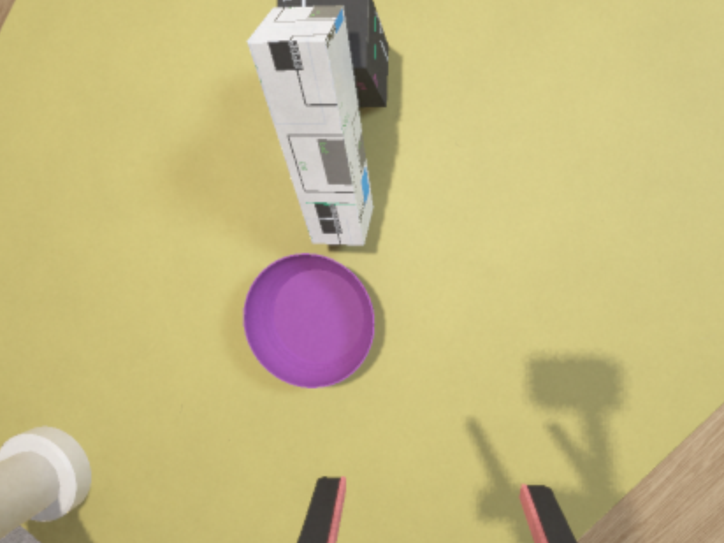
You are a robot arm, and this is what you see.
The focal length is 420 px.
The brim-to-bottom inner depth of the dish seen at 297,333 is 2.6 centimeters.
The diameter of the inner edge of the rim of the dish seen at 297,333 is 10.6 centimeters.
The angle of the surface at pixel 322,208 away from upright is 45°.
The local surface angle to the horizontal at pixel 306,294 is 0°.
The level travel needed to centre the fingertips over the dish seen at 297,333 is 11.1 centimeters.
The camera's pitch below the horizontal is 77°.
